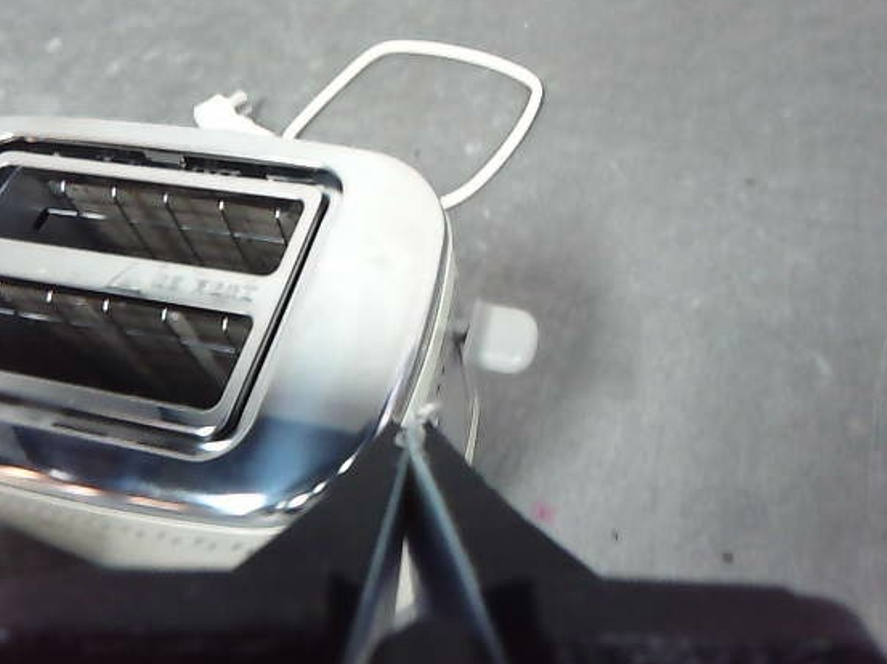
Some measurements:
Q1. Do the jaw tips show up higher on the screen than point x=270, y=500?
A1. Yes.

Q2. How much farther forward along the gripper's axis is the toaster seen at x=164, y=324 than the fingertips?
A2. 13.8 centimeters in the pointing direction.

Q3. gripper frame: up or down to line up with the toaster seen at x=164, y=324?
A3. Shift down.

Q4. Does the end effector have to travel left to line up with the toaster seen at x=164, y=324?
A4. Yes.

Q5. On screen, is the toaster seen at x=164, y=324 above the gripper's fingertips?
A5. Yes.

